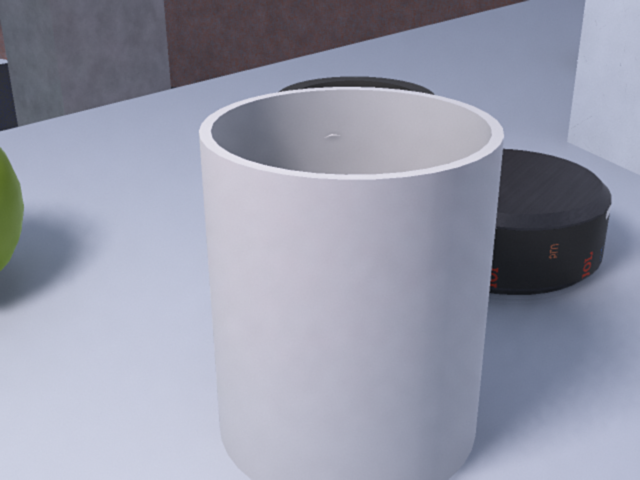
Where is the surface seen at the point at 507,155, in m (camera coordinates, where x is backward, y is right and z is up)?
(-0.370, 0.085, 0.038)

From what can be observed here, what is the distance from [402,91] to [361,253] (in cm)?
7.7

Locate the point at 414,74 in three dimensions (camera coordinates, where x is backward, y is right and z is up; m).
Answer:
(-0.651, 0.075, 0.132)

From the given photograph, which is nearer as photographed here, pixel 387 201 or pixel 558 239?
pixel 387 201

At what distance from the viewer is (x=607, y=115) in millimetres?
461

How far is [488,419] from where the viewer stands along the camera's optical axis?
0.254 m

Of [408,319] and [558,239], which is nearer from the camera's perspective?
[408,319]

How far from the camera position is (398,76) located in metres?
0.646

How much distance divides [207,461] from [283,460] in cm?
3.0

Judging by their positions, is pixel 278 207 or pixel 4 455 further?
pixel 4 455

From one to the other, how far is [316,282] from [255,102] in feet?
0.231

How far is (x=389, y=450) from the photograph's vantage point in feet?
0.697

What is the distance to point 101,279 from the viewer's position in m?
0.338

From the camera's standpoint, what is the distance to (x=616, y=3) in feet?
1.444

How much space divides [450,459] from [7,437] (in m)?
0.132

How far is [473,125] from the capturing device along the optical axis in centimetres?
22.7

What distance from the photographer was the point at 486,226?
0.671 ft

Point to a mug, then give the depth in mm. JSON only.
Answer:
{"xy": [349, 279], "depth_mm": 190}
